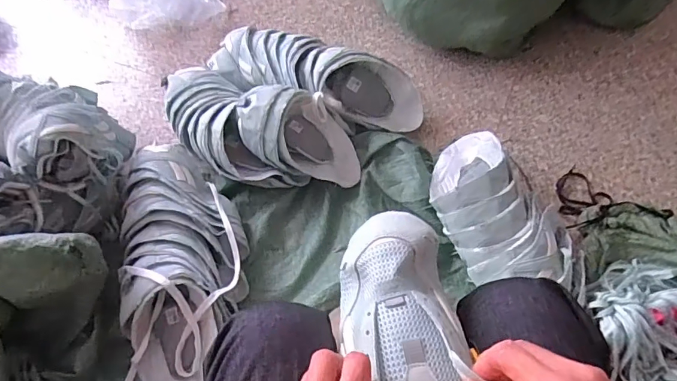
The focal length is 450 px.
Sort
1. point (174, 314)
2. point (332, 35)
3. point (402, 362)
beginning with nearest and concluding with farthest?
point (402, 362) → point (174, 314) → point (332, 35)

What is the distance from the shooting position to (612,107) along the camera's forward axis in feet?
3.467

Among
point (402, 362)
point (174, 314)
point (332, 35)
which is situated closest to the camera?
point (402, 362)

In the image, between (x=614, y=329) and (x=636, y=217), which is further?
(x=636, y=217)

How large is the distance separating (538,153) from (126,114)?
3.242 ft

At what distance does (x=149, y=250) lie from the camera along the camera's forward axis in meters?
0.776

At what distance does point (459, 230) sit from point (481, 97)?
0.447 metres

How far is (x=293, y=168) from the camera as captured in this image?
2.921 ft

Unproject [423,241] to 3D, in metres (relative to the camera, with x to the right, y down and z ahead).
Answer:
(0.079, 0.047, 0.420)

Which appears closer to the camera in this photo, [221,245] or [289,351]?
[289,351]

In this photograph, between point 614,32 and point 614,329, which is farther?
point 614,32

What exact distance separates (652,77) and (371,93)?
2.285 feet

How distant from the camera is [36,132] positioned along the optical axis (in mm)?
734

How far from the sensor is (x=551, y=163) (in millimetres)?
976

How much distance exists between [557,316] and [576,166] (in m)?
0.683

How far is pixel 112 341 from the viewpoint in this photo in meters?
0.777

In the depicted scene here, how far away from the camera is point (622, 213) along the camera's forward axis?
0.863 metres

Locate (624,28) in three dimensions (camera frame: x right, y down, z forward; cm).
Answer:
(72.4, -41.0, 113.6)

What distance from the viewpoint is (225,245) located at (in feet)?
2.760

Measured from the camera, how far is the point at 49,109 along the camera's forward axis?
2.507 ft

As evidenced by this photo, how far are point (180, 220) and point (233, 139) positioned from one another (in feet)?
0.698

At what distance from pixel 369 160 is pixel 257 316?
1.972ft

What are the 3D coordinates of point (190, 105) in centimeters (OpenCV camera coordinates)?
(-31.5, -18.0, 95.3)
